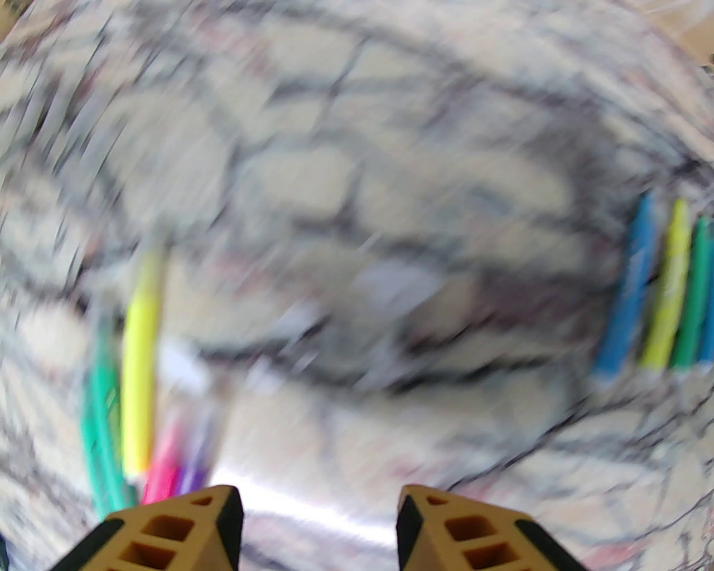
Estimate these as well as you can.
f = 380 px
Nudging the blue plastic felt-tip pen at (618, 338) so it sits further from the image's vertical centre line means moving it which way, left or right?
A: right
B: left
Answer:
A
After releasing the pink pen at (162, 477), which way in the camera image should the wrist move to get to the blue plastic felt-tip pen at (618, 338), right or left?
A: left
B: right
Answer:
B
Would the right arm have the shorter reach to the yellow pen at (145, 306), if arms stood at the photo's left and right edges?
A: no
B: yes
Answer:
A
